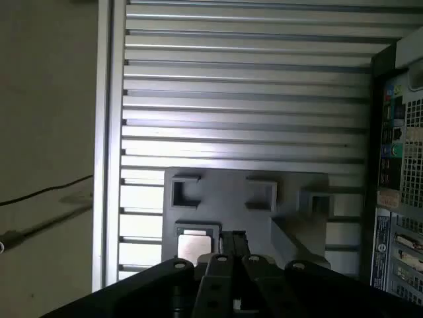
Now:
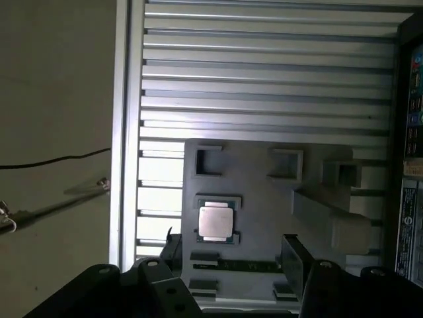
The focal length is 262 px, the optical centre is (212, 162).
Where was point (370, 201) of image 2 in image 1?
[346, 227]
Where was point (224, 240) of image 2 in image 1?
hidden
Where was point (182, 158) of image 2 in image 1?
[163, 186]
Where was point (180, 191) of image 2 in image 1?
[161, 217]
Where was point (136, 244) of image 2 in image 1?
[118, 270]
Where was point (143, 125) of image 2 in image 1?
[124, 154]
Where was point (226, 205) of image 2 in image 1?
[204, 233]
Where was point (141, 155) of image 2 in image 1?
[123, 183]
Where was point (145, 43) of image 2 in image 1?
[125, 74]
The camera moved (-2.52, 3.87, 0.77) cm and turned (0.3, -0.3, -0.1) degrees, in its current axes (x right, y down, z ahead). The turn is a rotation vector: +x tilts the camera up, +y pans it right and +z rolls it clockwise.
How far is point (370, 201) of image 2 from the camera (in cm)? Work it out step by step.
In image 1: (346, 227)
Lens distortion: small
Without the rotation = (346, 227) rotated by (-0.3, 0.3, 0.1) degrees = (348, 229)
Disparity in y = 229 − 201 = 28 px
Pixels from centre = 229 − 162 = 67 px
Depth = (focal length × move down − pixels from centre × move ahead) / disparity = (262 × 3.87 − 67 × 0.77) / 28 = (1013.94 − 51.59) / 28 = 962.35 / 28 = 34.4 cm
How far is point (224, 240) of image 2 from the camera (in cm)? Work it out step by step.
In image 1: hidden, so can't triangulate
Depth by eye ≈ 32.8 cm
